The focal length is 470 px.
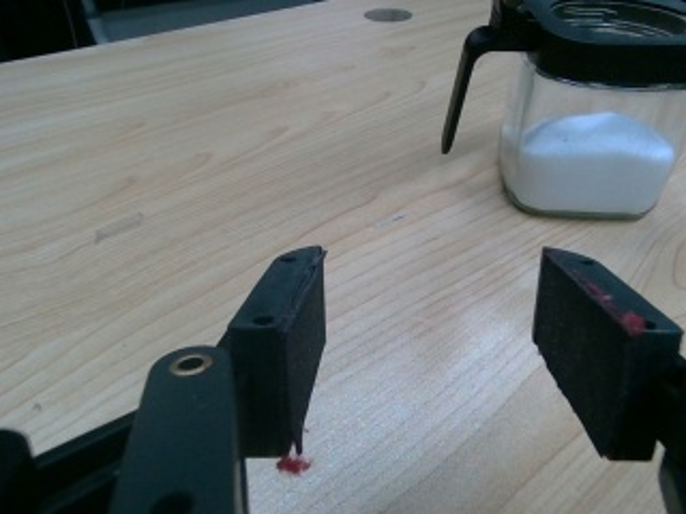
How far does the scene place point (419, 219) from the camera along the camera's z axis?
8.66 inches

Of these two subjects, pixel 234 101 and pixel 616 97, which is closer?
pixel 616 97

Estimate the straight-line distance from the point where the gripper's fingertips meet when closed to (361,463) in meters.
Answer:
0.060

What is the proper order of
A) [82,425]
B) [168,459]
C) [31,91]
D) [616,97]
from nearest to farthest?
[168,459] < [82,425] < [616,97] < [31,91]

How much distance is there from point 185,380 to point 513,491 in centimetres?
10.4

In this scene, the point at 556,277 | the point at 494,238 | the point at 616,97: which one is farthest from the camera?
the point at 494,238

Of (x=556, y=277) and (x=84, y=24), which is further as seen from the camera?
(x=84, y=24)

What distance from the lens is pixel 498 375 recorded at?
0.154 m

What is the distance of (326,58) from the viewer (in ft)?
1.255

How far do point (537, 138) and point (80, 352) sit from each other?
0.653 ft

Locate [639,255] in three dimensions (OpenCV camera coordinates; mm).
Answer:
(130, -1, 192)

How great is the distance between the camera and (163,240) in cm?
21.9

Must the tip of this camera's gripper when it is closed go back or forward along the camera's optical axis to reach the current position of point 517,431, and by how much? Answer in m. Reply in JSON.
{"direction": "forward", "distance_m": 0.027}

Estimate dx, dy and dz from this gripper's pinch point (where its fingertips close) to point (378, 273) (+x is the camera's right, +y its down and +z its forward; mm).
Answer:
(-5, -1, 83)

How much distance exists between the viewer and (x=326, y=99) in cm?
32.4

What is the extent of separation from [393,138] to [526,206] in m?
0.098

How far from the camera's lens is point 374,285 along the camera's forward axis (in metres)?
0.189

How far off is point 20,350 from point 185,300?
0.057m

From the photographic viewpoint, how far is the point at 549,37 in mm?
168

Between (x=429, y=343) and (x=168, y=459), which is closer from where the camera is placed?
(x=168, y=459)

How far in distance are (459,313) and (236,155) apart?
0.535 feet

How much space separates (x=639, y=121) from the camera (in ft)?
0.586

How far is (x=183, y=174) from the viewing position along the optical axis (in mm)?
260

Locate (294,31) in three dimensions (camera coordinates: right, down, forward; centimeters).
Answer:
(-4.4, -21.0, 43.7)

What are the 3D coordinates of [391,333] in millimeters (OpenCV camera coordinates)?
(18, 28, 171)

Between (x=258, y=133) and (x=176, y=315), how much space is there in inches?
5.73

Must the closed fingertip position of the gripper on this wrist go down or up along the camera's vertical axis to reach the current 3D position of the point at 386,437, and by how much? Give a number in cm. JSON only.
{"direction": "down", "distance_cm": 4.8}
